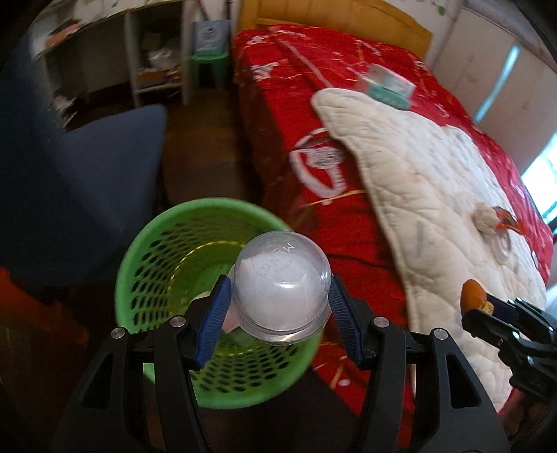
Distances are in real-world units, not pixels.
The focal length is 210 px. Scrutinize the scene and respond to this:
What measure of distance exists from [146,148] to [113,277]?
252 millimetres

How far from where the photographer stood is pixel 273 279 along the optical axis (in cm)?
10.2

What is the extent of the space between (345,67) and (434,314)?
0.801 meters

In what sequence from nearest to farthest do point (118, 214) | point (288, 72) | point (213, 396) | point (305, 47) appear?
point (213, 396) → point (118, 214) → point (288, 72) → point (305, 47)

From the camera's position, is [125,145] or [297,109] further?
[297,109]

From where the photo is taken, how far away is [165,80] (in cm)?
98.3

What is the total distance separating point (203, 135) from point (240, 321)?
3.743 ft

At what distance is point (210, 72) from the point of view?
47.68 inches

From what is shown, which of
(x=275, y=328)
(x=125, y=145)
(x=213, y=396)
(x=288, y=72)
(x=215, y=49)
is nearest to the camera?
(x=275, y=328)

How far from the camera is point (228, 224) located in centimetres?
30.0

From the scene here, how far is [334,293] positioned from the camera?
0.104 m

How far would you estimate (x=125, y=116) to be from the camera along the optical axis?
37.7 centimetres

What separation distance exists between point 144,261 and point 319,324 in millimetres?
249

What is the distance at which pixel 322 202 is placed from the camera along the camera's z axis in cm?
32.9

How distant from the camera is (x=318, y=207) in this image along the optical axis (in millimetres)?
327

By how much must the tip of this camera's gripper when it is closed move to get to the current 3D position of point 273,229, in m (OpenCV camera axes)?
(-0.007, -0.030, 0.131)

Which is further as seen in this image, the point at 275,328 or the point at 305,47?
the point at 305,47

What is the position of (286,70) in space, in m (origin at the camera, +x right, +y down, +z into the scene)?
(0.021, -0.537, 0.605)

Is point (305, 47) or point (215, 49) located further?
point (215, 49)

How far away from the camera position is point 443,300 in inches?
7.33

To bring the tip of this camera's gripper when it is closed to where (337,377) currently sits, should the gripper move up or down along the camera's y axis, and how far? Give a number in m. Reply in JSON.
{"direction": "down", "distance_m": 0.149}

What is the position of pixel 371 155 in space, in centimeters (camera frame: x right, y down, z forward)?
(13.9, -10.6, 29.5)

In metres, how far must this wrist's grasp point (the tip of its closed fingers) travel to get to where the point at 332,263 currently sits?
0.173

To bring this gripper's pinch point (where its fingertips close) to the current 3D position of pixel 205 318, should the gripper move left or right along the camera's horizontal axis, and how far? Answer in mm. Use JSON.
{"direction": "left", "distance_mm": 30}

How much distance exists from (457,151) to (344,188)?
0.483 metres

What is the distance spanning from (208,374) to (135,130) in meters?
0.489

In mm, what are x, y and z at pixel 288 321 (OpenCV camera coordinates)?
(4, 50, 104)
